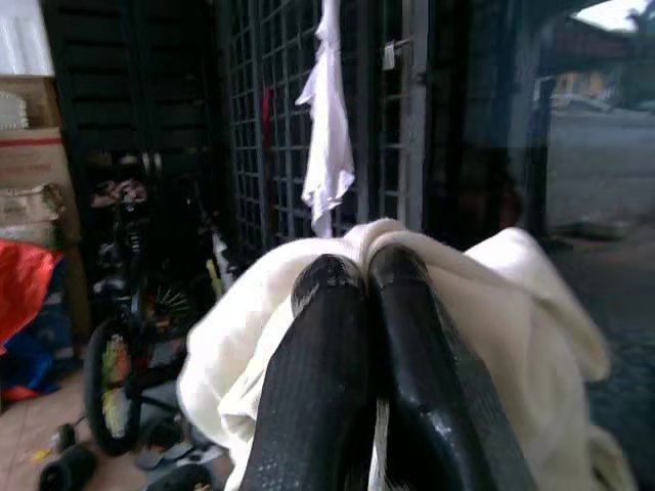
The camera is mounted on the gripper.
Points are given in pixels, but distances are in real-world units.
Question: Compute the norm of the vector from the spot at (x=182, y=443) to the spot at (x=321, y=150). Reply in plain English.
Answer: Looks like 98.0 centimeters.

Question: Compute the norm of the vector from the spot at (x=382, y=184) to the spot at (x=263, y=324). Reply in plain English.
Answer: Looks like 112.6 centimeters.

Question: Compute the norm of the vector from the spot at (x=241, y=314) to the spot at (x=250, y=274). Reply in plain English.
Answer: Looks like 1.2 centimeters.

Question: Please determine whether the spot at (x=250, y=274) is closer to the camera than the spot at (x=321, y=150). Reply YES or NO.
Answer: YES.

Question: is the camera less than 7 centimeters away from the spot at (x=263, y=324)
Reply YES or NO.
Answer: NO.

